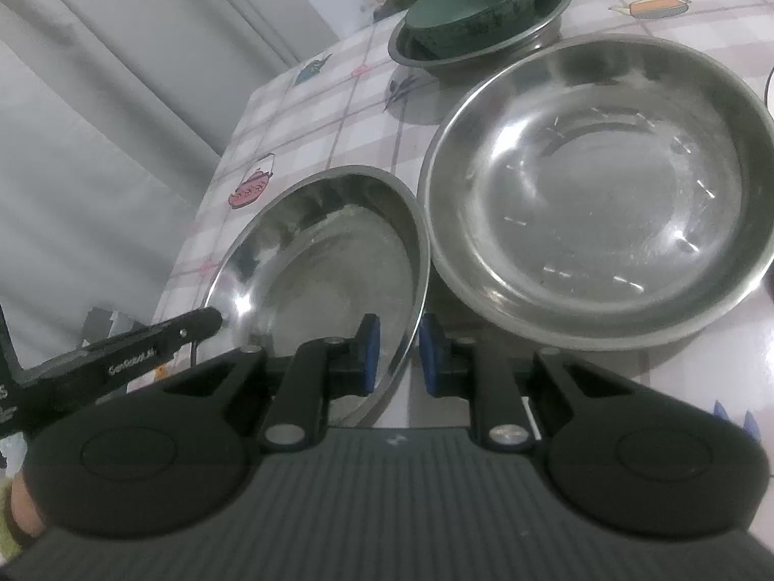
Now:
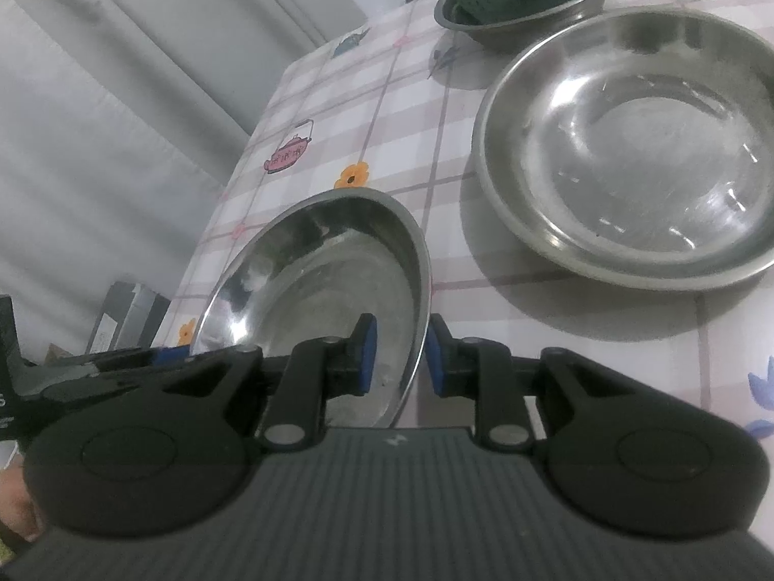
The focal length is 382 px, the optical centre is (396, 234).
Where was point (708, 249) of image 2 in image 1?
[657, 296]
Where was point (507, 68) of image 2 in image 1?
[455, 109]
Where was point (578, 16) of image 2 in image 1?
[534, 45]
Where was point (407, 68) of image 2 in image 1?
[364, 100]
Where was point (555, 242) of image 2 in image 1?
[495, 298]
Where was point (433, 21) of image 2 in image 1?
[387, 53]
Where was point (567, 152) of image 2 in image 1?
[515, 194]
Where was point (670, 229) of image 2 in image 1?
[615, 276]
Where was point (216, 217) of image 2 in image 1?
[185, 252]
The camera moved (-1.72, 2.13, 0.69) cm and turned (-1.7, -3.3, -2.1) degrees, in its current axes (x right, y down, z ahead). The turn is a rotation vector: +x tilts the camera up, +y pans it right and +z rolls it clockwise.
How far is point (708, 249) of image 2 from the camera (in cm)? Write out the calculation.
Match in image 1: (657, 296)
Lens distortion: too large to triangulate
Depth by eye ~ 13.1 cm
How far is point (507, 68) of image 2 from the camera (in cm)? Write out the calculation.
Match in image 1: (455, 109)
Lens distortion: too large to triangulate
Depth by eye ~ 22.0 cm
